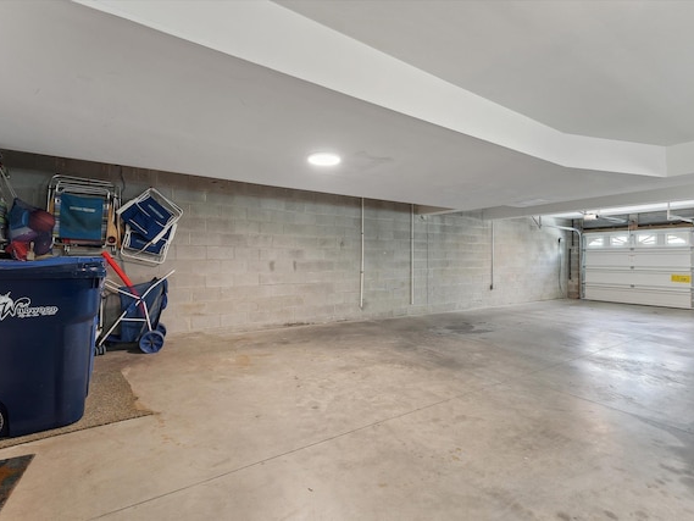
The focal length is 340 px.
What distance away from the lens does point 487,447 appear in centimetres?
189

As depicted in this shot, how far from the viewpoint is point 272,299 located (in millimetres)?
4820

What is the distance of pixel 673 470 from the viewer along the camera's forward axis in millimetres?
1744

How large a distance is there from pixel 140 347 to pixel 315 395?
210 centimetres

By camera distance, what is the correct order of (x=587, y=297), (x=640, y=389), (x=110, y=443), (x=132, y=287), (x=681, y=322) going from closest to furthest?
(x=110, y=443)
(x=640, y=389)
(x=132, y=287)
(x=681, y=322)
(x=587, y=297)

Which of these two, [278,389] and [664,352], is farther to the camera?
[664,352]

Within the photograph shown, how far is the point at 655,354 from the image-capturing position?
401cm

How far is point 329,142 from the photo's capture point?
8.70 feet

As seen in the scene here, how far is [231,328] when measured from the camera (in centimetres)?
444

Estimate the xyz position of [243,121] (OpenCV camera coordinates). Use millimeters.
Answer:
(-699, -933, 2254)

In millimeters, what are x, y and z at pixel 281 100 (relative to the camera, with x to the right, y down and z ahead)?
(-381, -916, 1933)

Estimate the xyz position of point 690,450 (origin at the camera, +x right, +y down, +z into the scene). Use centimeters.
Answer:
(189, 105, 194)

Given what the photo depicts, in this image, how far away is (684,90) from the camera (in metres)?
2.35

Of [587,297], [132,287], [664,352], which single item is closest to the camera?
[132,287]

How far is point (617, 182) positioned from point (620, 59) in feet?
8.20

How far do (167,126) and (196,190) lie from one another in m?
1.95

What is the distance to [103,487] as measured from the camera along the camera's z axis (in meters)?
1.46

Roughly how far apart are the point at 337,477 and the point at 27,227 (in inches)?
133

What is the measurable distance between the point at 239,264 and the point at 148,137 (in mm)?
2190

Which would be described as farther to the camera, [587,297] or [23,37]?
[587,297]

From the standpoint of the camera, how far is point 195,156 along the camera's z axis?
305 centimetres

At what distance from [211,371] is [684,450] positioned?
3.24 metres

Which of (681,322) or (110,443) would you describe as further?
(681,322)
